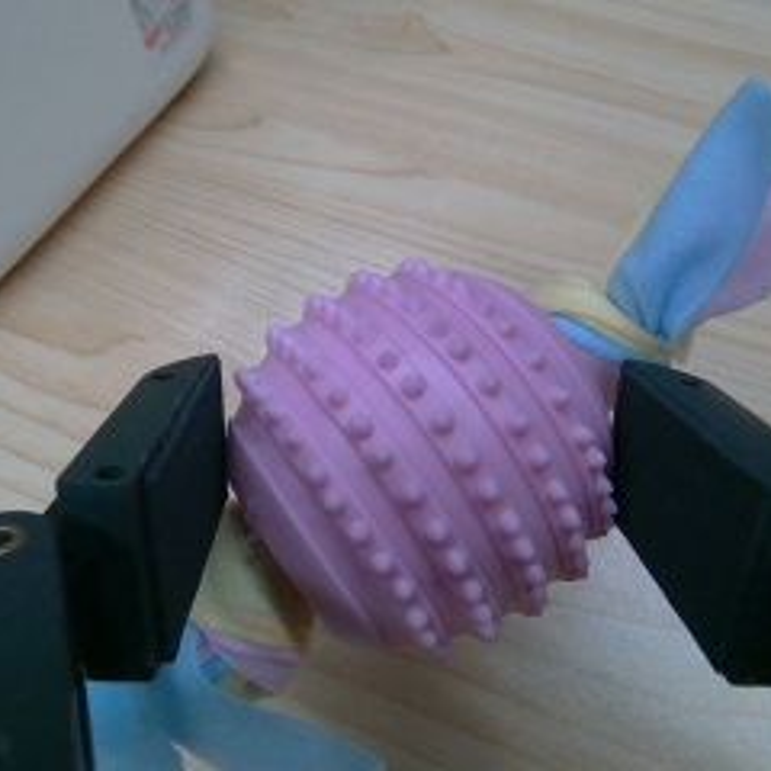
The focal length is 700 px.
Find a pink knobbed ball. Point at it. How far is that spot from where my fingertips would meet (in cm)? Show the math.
Where the fingertips would meet: at (417, 425), depth: about 11.2 cm
Pink knobbed ball: at (422, 419), depth: about 8.3 cm
Ahead = object depth - fingertip depth = 8.3 - 11.2 = -2.9 cm
Right of the fingertips: about -0.2 cm
Down from the fingertips: about -0.2 cm
Distance = sqrt(ahead^2 + right^2 + down^2) = sqrt((-2.9)^2 + (-0.2)^2 + (-0.2)^2) = 2.9 cm
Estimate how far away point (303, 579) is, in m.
0.090
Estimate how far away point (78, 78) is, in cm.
20.3
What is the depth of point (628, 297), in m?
0.103
